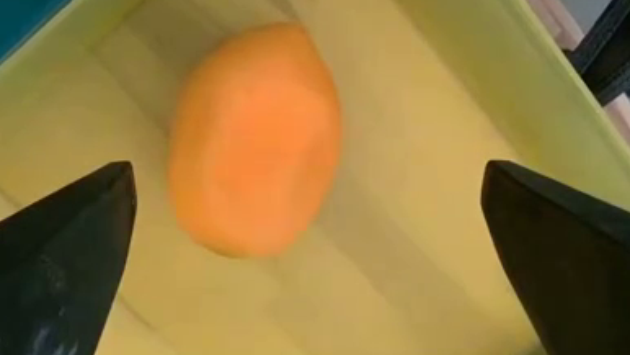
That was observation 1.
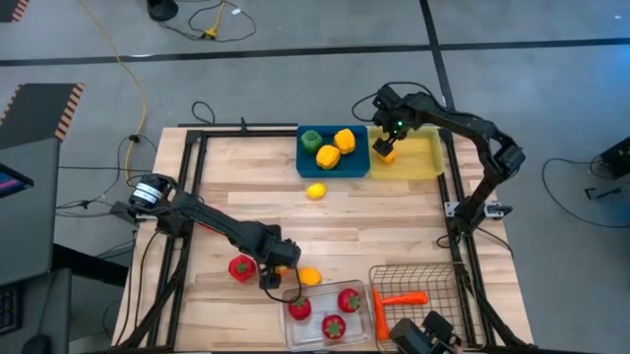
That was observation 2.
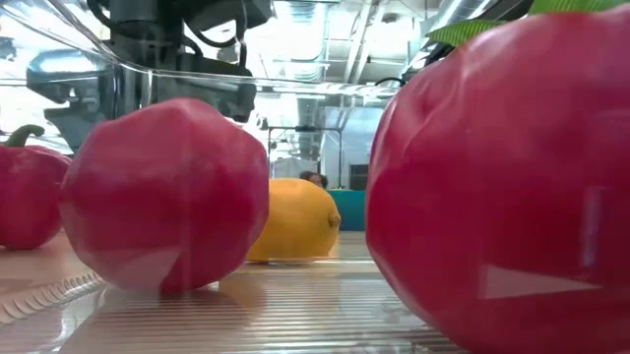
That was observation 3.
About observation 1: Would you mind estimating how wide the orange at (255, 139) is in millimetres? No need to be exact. Around 52 millimeters, I'd say.
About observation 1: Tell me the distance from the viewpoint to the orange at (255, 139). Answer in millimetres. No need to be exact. The orange at (255, 139) sits about 150 millimeters away.
